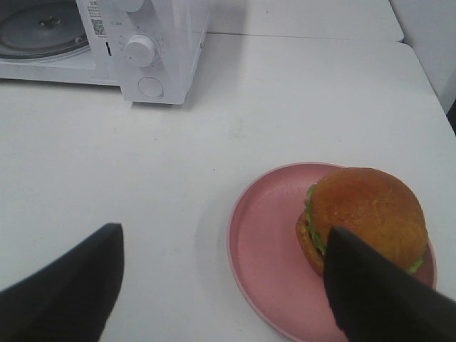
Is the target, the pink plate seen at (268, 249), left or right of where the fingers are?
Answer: Right.
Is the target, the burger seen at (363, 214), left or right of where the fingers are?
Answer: Right.
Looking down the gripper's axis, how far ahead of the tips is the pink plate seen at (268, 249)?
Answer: Roughly 0.212 metres.
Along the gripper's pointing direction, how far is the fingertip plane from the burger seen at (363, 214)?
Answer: Roughly 0.155 metres.
